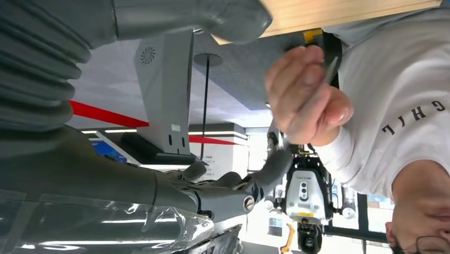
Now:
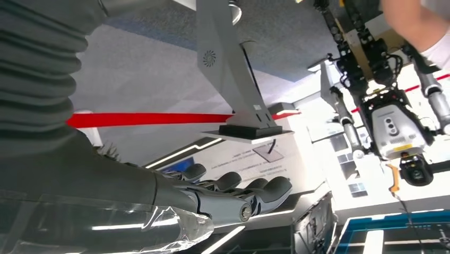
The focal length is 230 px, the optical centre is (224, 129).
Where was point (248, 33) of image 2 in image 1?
[217, 48]
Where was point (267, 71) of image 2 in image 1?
[226, 90]
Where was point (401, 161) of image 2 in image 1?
[300, 226]
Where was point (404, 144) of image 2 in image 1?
[307, 211]
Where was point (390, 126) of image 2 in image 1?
[303, 191]
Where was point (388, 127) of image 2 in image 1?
[301, 191]
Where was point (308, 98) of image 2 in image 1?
[260, 129]
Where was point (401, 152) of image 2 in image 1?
[303, 218]
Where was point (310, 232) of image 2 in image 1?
out of view
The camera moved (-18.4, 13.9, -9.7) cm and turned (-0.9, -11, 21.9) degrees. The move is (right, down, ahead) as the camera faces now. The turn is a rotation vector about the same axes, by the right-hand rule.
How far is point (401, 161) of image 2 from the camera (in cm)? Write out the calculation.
Same point in image 1: (300, 226)
Lens distortion: small
Corrected for the turn = (300, 226) rotated by (0.9, 11, -21.9) degrees = (386, 184)
Disparity in y = 184 - 161 = 23 px
Pixels from centre = 184 - 129 = 55 px
Depth = (focal length · move down - pixels from centre · move ahead) / disparity = (230 · 13.9 - 55 · (-9.7)) / 23 = (3197 - (-533.5)) / 23 = 3730.5 / 23 = 162.2 cm
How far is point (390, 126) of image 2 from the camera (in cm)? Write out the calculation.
Same point in image 1: (303, 191)
Lens distortion: small
Corrected for the turn = (303, 191) rotated by (0.9, 11, -21.9) degrees = (374, 147)
Disparity in y = 147 - 126 = 21 px
Pixels from centre = 147 - 129 = 18 px
Depth = (focal length · move down - pixels from centre · move ahead) / disparity = (230 · 13.9 - 18 · (-9.7)) / 21 = (3197 - (-174.6)) / 21 = 3371.6 / 21 = 160.6 cm
